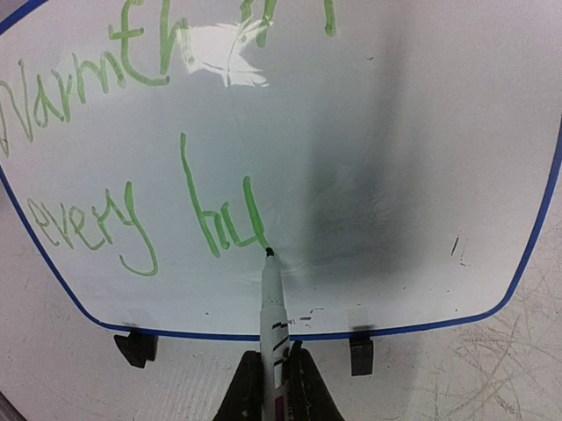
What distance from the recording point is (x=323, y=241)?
0.437 ft

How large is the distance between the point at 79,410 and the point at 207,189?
24.6cm

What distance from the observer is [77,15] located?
8.5 centimetres

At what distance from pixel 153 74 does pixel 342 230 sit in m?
0.10

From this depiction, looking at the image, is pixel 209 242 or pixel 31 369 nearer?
pixel 209 242

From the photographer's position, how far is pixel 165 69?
98 millimetres

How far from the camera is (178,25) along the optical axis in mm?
89

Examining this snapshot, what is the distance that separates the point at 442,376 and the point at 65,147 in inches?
10.26

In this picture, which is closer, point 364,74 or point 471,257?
point 364,74

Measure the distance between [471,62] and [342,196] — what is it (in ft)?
0.24

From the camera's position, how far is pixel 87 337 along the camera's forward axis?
0.22m

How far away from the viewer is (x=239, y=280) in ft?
0.50

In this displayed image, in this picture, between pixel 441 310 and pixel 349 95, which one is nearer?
pixel 349 95

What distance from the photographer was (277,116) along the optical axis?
0.10m

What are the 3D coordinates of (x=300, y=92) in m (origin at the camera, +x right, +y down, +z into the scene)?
(0.009, -0.042, 0.099)

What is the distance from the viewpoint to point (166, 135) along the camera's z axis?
0.370ft

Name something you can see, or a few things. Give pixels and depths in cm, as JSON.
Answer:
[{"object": "white marker", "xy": [274, 307], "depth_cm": 10.7}, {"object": "whiteboard", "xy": [395, 175], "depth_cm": 11.2}]

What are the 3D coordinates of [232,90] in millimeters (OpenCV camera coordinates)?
(-15, -43, 101)
